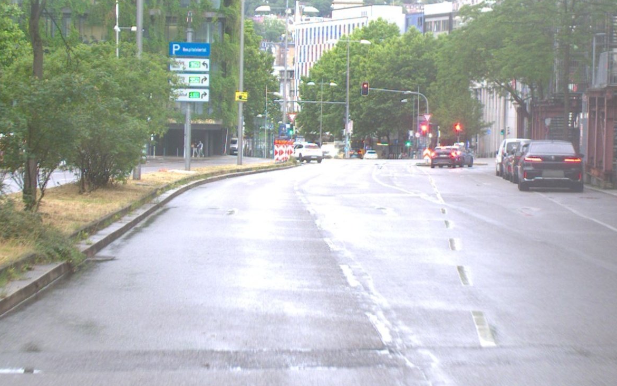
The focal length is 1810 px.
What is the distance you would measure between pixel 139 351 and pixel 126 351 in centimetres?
19

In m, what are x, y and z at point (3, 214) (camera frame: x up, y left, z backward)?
(-0.25, 3.72, -22.00)

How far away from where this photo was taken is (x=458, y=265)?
23.2m

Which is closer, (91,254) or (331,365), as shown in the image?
(331,365)

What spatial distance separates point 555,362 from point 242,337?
293 centimetres

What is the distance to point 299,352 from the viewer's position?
1386 centimetres

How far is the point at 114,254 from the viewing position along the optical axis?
2537 cm

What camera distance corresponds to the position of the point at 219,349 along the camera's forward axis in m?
13.9

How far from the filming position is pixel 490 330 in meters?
15.4

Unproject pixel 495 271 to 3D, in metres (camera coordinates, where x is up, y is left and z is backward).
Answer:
(-0.96, -2.30, -22.29)

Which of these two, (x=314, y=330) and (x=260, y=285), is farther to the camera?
(x=260, y=285)

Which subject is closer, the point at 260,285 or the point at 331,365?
the point at 331,365

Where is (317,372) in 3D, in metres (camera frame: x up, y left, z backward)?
(-1.23, -0.06, -12.52)

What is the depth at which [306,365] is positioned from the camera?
13049 millimetres

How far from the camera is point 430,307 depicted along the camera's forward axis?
57.6 feet

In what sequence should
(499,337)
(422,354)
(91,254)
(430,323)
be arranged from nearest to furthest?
(422,354) → (499,337) → (430,323) → (91,254)

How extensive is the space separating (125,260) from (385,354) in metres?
11.2

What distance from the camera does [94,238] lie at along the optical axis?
25750 millimetres

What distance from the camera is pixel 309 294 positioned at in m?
19.0

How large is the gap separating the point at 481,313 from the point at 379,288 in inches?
114

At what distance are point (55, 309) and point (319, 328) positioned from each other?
10.4ft

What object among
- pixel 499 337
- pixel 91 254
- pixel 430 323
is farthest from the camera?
pixel 91 254

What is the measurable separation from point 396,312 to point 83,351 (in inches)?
156
